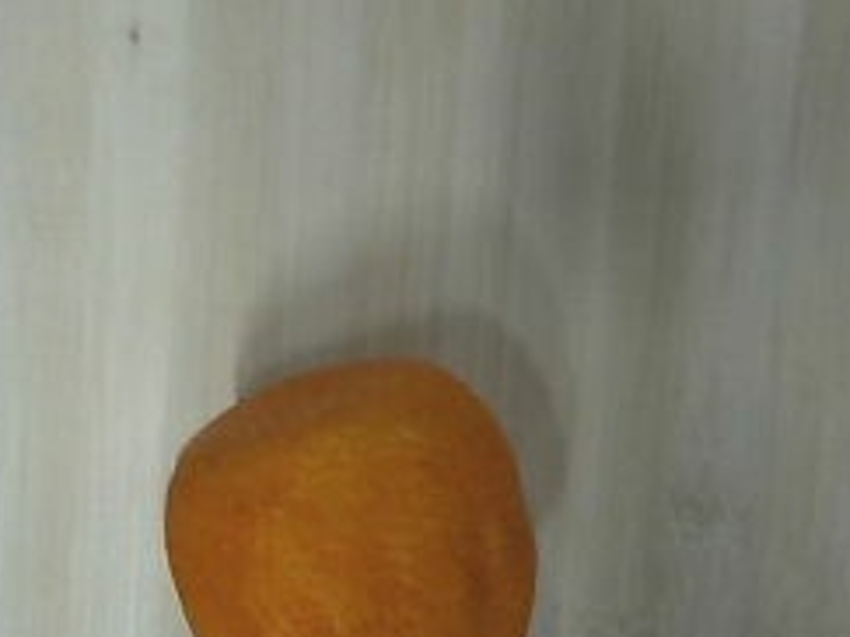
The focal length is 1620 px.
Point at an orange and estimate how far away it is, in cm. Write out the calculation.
Position in the image: (348, 519)
Opposite edges: (186, 609), (521, 497)
Span in pixels = sqrt((521 - 186)**2 + (609 - 497)**2) = 353 px
True span ~ 6.3 cm
Distance from the camera = focal length * true span / span in pixels = 1620 * 6.3 / 353 = 28.9 cm
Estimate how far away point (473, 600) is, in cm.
28.3
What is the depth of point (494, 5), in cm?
30.9
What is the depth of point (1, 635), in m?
0.320
